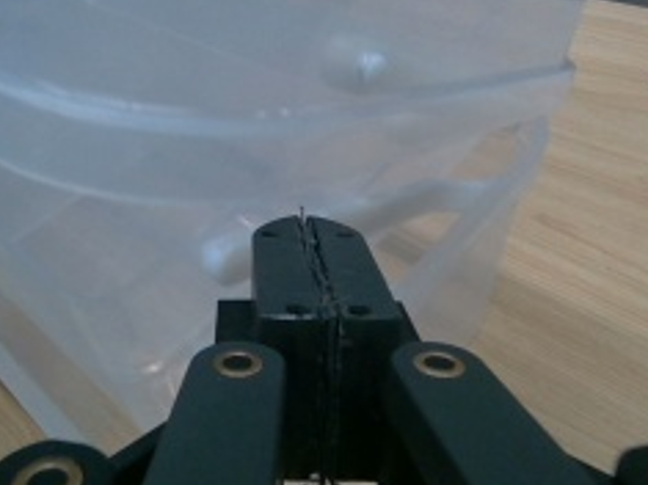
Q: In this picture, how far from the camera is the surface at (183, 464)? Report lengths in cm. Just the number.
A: 5.9
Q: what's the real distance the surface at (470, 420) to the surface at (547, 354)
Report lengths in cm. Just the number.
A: 21.1
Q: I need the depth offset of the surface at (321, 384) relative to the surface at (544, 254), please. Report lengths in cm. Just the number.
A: -21.3
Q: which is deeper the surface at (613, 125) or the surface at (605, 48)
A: surface at (605, 48)
